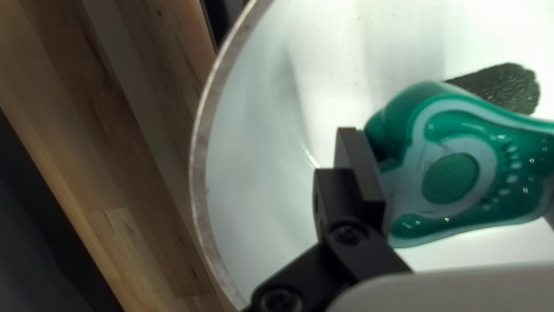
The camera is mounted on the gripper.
For the surface at (28, 189) and the surface at (352, 36), whose distance to the camera is larger? surface at (28, 189)
Quick one: the surface at (418, 207) nearer the lens than the surface at (524, 236)? yep
Say how far the surface at (28, 189) is from the surface at (524, 236). (Unit: m) Number only. 0.385
the camera and the surface at (326, 66) more than 0.4 metres apart? nope
How much distance separates the camera from the surface at (461, 239), in m? Number only. 0.227
how far away is the surface at (98, 35) from the camera in this shot
(Unit: m) Number only. 0.288
Between the surface at (98, 35) and the surface at (418, 207), what's the distance, in m? Number only. 0.218
distance from the surface at (461, 239) to the surface at (352, 36), in m? Number only. 0.102
